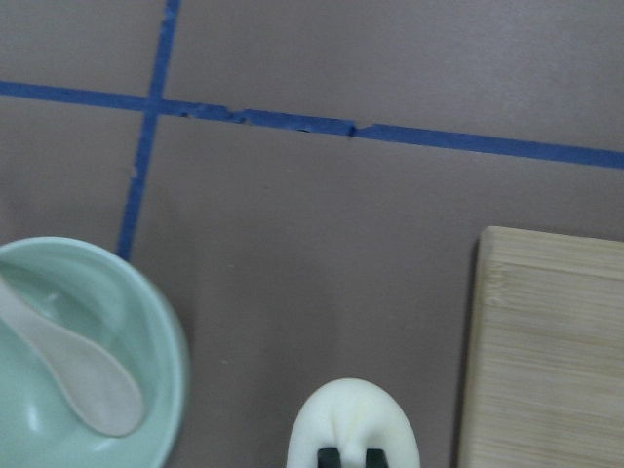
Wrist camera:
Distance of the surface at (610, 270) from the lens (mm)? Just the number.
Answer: 228
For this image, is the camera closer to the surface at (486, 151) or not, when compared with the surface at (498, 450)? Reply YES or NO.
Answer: NO
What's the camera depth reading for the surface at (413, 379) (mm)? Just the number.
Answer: 246
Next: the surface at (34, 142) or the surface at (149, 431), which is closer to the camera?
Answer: surface at (149, 431)
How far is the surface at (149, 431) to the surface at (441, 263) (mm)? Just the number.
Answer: 184
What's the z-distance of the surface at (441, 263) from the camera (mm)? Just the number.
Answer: 253
